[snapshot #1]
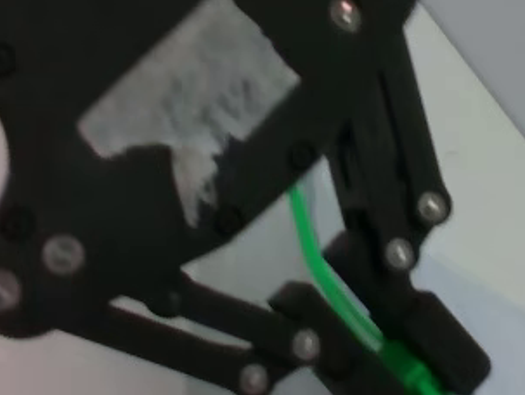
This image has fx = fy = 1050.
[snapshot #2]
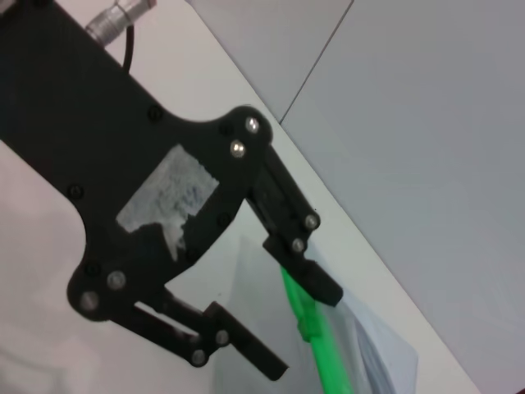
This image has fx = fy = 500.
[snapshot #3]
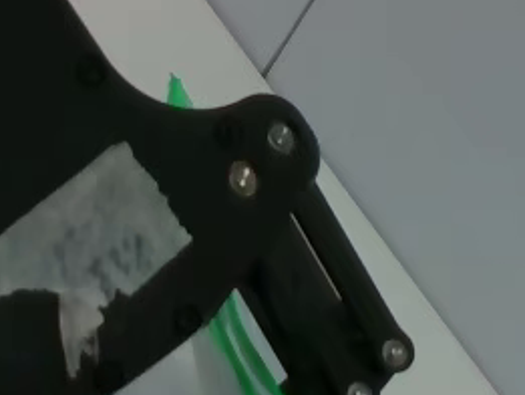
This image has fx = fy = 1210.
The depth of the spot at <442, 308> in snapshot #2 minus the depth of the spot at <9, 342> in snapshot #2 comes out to 19.1 cm.
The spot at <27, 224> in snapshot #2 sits 34.8 cm from the camera.
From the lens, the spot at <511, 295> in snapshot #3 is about 51.8 cm away.
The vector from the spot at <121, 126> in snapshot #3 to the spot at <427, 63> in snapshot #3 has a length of 38.3 cm.
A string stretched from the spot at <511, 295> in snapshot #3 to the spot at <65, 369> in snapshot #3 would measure 37.8 cm.
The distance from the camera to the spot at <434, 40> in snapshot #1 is 58.2 cm.
